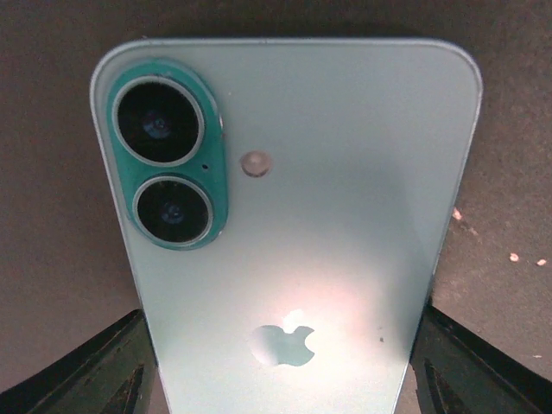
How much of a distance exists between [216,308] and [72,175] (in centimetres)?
4.8

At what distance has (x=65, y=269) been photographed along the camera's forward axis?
0.316ft

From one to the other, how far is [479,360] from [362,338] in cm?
3.0

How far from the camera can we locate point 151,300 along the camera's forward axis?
0.271 ft

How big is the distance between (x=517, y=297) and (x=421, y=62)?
0.069m

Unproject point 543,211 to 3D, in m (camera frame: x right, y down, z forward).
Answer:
(0.061, 0.001, 0.077)

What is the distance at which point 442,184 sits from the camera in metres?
0.069

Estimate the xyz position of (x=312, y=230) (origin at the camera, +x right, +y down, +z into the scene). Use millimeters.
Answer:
(8, 5, 74)

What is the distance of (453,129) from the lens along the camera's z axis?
0.211 feet

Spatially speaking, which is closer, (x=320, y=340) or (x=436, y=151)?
(x=436, y=151)

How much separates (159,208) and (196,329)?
3.6 cm

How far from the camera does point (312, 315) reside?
84mm

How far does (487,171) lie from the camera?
7.3cm

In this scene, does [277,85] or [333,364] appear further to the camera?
[333,364]

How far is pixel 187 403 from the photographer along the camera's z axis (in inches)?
3.94

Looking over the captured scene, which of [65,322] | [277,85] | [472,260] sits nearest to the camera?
[277,85]

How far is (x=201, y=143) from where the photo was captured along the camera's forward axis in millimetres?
63

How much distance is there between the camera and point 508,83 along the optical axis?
0.065 meters

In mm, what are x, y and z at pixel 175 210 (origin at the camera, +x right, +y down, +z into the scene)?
(-20, 1, 69)

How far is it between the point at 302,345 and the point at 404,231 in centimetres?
4.0

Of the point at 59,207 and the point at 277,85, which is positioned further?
the point at 59,207

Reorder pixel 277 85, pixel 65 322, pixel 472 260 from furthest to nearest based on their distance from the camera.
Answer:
pixel 65 322 > pixel 472 260 > pixel 277 85
